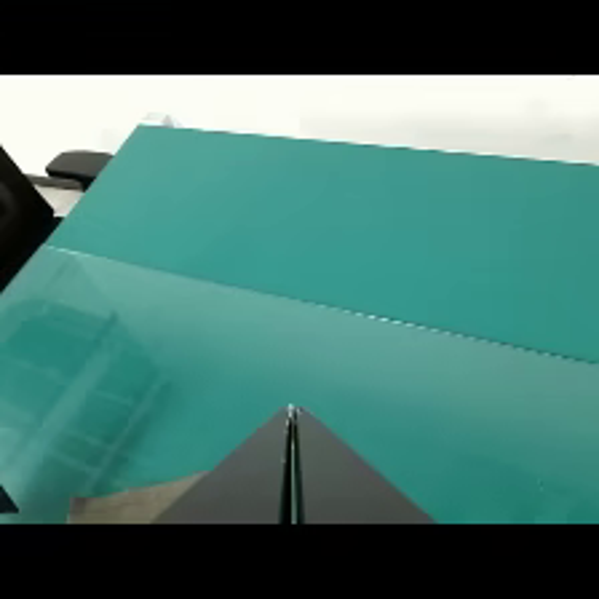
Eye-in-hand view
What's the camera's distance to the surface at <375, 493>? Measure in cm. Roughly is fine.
Depth: 12 cm.
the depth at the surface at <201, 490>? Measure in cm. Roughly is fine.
Approximately 12 cm.
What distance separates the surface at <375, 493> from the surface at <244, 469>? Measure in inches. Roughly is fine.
Approximately 1 in.
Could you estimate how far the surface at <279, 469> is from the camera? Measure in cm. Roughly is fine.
The camera is 13 cm from the surface at <279, 469>.
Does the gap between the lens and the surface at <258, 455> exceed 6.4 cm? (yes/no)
yes
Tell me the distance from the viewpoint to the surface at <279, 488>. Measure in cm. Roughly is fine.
Somewhere near 12 cm.
